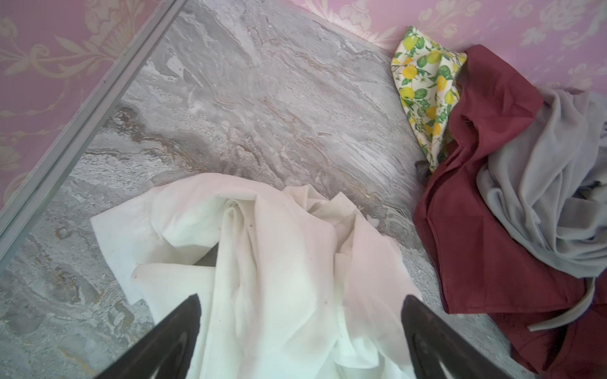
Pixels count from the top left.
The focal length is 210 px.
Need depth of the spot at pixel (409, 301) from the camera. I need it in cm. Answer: 8.7
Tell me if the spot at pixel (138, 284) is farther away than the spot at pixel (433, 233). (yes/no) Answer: no
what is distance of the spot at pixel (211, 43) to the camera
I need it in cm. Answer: 33.3
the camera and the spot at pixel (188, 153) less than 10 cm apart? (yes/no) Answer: no
